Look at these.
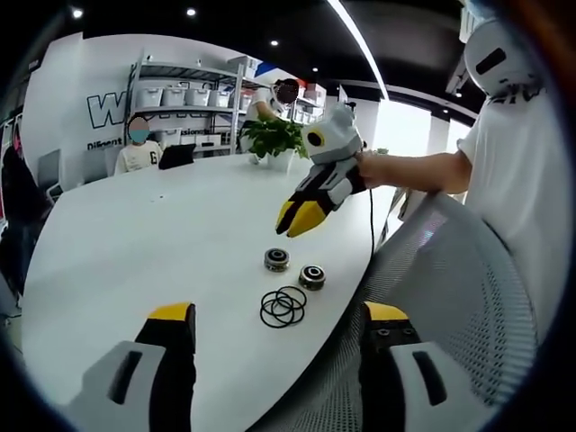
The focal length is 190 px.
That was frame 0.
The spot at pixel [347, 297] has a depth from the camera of 26 centimetres.
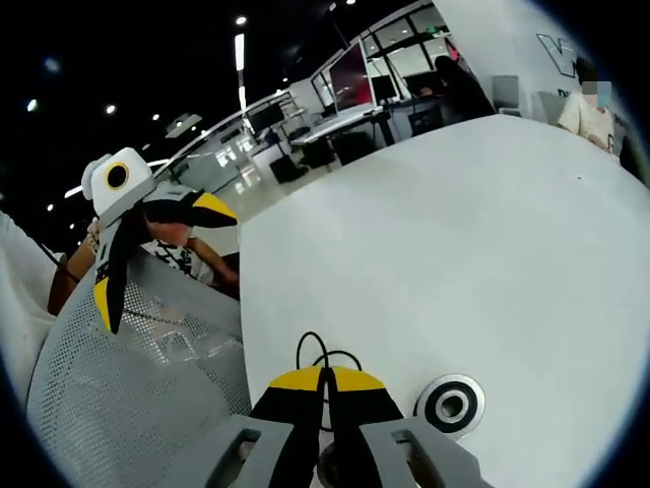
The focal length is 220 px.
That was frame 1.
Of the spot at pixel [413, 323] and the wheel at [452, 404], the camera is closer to the wheel at [452, 404].
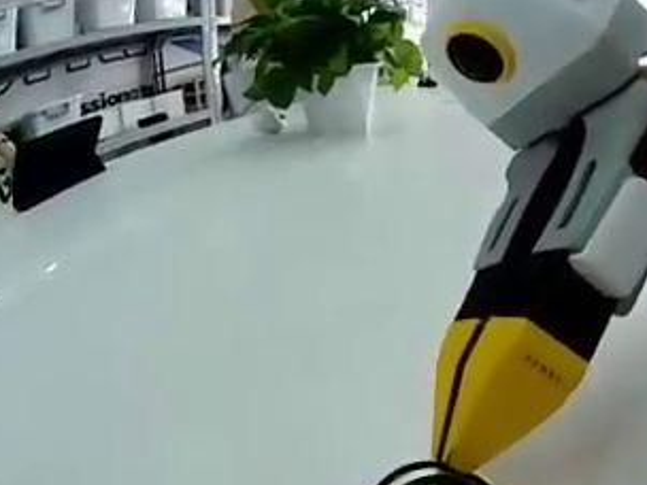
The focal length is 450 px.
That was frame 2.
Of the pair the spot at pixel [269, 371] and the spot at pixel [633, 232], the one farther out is the spot at pixel [269, 371].
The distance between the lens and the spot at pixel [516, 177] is 17 centimetres.
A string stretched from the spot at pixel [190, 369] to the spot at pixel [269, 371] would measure 5 centimetres.
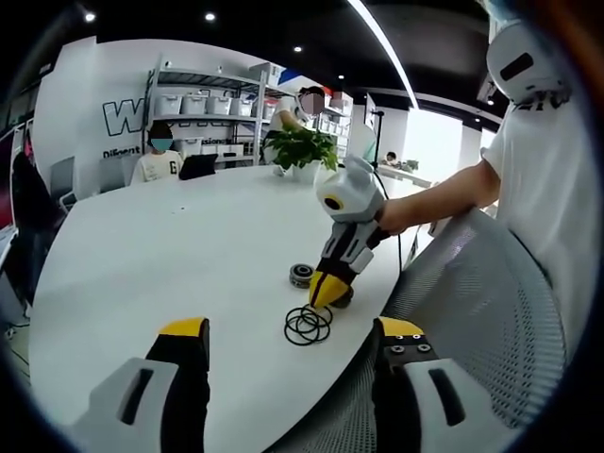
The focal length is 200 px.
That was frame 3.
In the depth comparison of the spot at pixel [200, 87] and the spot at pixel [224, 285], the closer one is the spot at pixel [224, 285].
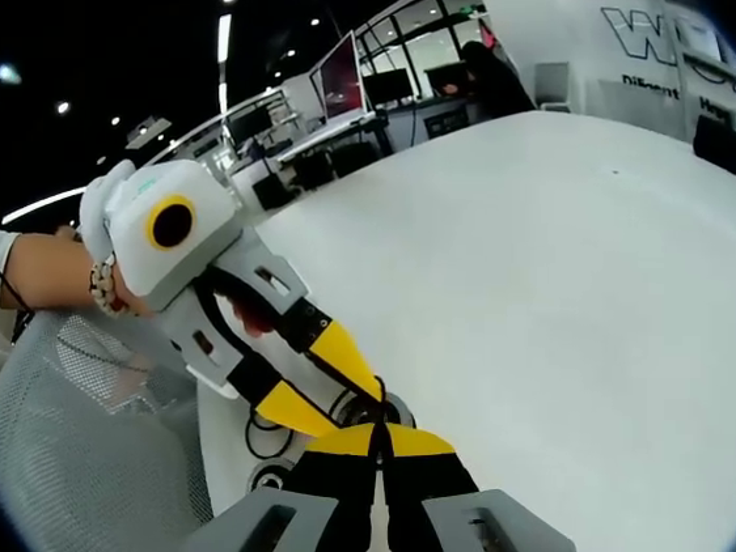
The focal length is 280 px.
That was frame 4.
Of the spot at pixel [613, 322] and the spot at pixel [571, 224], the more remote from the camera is the spot at pixel [571, 224].
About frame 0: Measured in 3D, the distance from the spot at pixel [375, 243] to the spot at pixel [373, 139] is 564 centimetres.
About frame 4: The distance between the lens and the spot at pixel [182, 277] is 13 centimetres.
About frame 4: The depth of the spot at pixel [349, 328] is 21 centimetres.
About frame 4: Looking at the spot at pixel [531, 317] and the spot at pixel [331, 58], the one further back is the spot at pixel [331, 58].
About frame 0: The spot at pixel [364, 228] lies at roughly 49 centimetres from the camera.
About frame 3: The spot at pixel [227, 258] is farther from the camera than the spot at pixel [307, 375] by 18 centimetres.
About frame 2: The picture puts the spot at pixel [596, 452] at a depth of 13 centimetres.
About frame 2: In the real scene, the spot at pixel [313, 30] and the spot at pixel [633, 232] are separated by 72 centimetres, point to point.
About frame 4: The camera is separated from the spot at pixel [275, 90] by 428 centimetres.
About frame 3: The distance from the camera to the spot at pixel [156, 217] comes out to 47 centimetres.
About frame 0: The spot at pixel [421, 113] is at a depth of 387 centimetres.
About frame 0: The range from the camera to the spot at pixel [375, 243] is 42 centimetres.
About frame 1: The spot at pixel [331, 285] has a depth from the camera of 22 centimetres.
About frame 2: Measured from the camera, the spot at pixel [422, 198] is 42 centimetres away.
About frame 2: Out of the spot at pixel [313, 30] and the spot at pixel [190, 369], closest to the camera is the spot at pixel [190, 369].
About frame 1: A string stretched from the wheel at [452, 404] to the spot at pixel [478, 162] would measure 40 centimetres.
